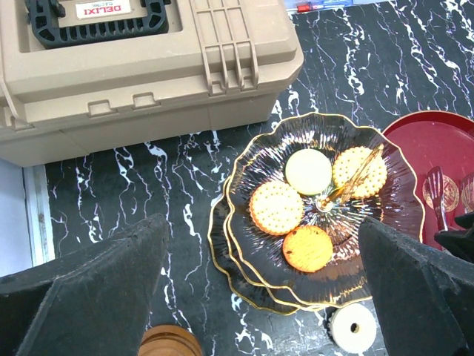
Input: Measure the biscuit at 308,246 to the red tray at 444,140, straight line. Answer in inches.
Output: around 18.2 inches
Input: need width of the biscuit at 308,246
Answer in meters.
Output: around 0.044 meters
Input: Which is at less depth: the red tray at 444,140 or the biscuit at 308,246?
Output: the biscuit
